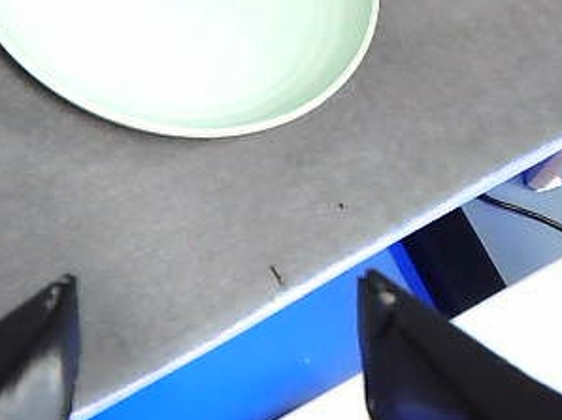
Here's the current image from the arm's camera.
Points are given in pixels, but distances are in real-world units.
**Question:** dist point (55, 292) to point (338, 91)? Roughly is fine.
**Answer:** About 307 mm

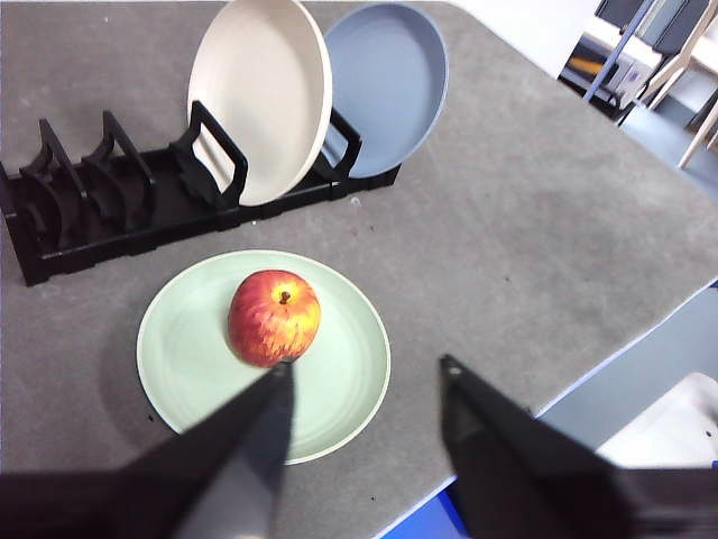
**Question:** dist point (257, 485) to point (55, 350)? Roughly is fine.
**Answer:** About 355 mm

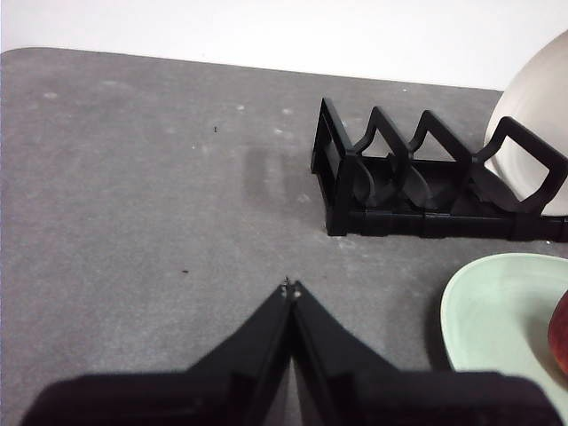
**Question:** dist point (259, 93) to point (547, 74)? Roughly is fine.
**Answer:** About 359 mm

